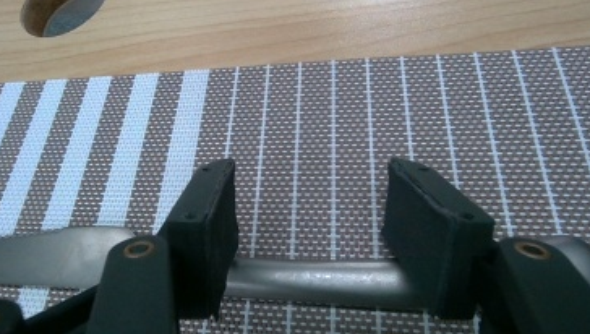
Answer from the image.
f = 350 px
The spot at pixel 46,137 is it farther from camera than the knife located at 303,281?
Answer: Yes.
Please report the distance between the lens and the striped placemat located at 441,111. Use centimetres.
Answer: 12.3 centimetres.
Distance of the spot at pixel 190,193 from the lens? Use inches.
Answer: 3.1 inches.
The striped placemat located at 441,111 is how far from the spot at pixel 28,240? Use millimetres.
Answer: 155 millimetres.
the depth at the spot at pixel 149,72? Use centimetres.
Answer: 14.9 centimetres.
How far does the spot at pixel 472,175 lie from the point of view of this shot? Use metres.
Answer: 0.113 metres.
